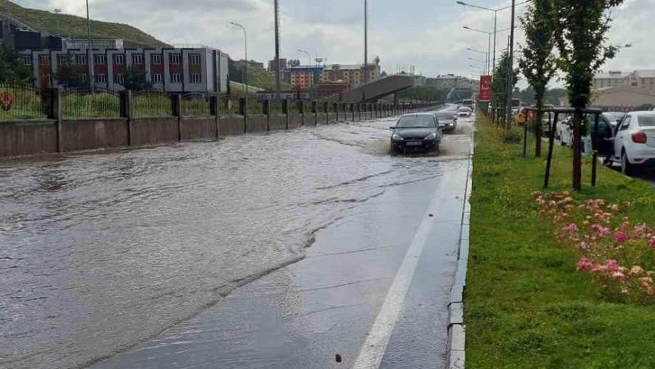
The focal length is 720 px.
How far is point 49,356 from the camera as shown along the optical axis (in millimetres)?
5125

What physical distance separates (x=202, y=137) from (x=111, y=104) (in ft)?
26.3

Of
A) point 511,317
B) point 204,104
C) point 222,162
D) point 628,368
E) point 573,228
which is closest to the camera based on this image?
point 628,368

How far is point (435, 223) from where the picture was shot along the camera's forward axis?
10.7 metres

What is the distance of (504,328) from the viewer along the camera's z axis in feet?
17.6

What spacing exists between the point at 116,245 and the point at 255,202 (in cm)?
414

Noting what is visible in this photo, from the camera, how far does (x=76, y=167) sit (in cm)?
1903

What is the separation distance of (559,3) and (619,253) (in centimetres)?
673

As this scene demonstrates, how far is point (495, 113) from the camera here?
56.7m

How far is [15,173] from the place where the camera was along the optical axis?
17.2 m

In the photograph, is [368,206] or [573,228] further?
[368,206]

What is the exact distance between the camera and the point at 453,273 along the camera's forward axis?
24.9 ft

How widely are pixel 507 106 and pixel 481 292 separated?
3138 centimetres

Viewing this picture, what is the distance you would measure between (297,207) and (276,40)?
50.0 meters

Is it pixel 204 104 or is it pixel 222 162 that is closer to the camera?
pixel 222 162

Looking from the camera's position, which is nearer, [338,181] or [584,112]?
[584,112]

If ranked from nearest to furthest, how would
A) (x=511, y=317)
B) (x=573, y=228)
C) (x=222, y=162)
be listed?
(x=511, y=317) < (x=573, y=228) < (x=222, y=162)

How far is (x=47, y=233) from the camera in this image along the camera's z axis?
9707 mm

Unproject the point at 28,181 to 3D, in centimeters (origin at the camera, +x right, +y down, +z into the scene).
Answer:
(-653, -6, 1563)

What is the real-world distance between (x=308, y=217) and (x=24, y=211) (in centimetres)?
465

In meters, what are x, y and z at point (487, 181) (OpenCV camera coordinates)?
(3.43, -0.07, 15.46)

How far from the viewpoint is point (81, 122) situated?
83.4 ft

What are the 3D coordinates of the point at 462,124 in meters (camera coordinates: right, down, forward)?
(11.52, -5.09, 61.21)
